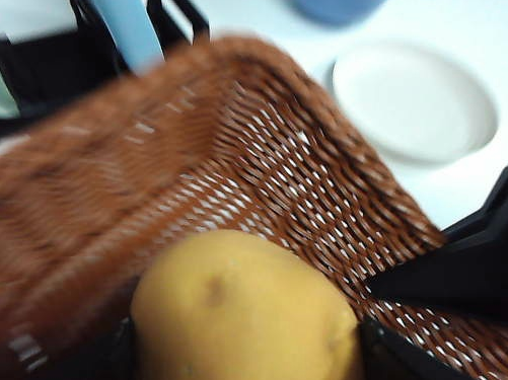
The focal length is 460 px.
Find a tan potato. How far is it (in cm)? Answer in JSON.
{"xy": [246, 352], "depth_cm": 10.8}
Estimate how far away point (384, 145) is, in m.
0.52
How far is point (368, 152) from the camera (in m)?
0.24
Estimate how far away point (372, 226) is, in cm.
25.2
